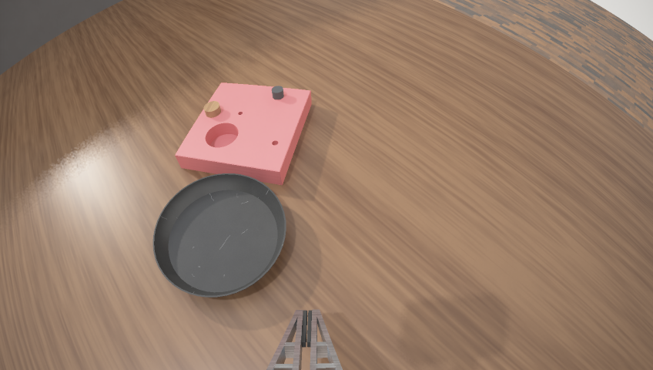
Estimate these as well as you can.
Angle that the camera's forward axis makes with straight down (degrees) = 36
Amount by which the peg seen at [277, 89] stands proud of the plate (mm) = 8
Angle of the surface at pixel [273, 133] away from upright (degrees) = 90
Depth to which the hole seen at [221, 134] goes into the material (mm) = 14
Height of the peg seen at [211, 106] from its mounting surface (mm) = 7
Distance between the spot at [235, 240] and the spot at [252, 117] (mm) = 114
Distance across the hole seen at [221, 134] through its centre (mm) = 30
